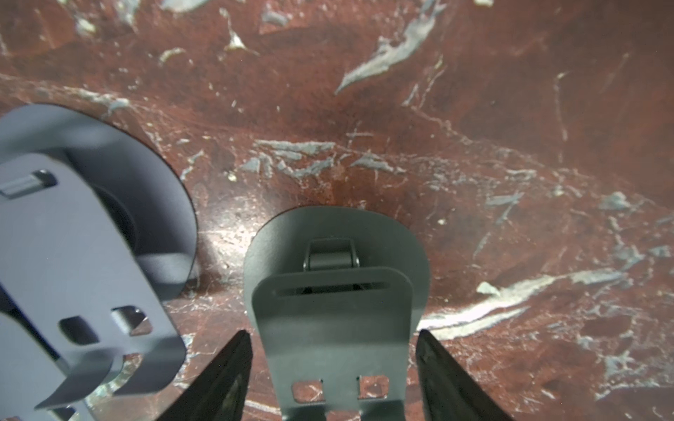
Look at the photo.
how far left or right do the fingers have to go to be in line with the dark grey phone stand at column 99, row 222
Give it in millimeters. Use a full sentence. For the fingers to line up with the dark grey phone stand at column 99, row 222, the hand should shift 77 millimeters left.
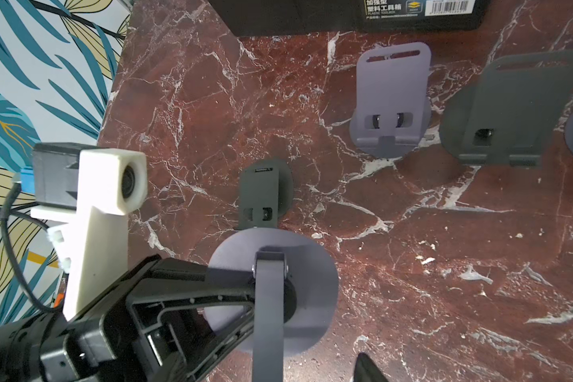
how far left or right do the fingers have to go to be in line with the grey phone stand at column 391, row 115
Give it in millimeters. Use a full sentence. For the fingers to line up with the grey phone stand at column 391, row 115, the hand should shift 118 millimeters right.
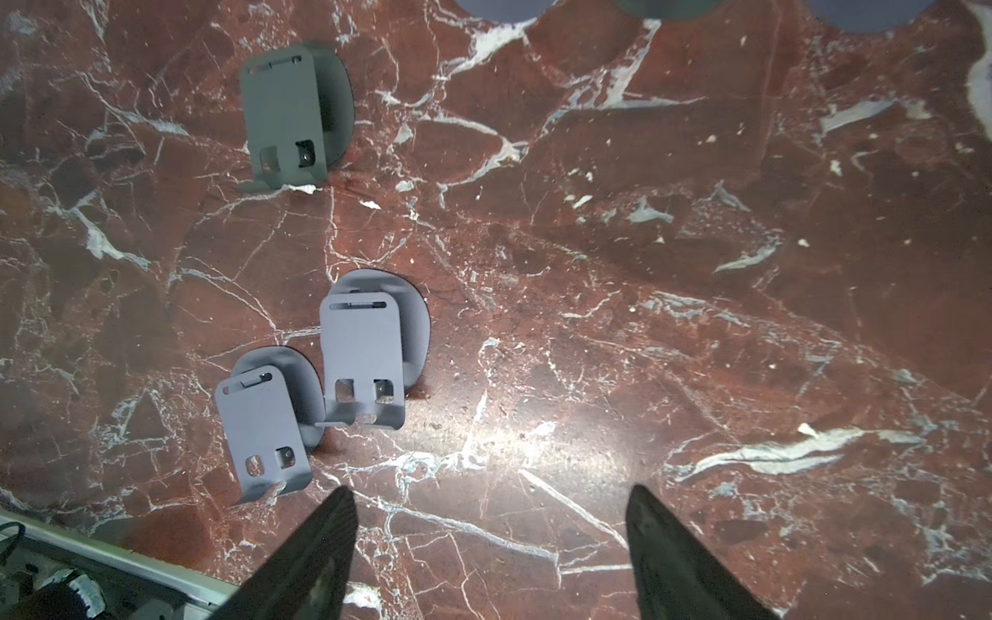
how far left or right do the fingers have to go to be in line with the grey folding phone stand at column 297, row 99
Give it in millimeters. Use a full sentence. For the fingers to line up with the grey folding phone stand at column 297, row 99, the hand should shift 126 millimeters left.
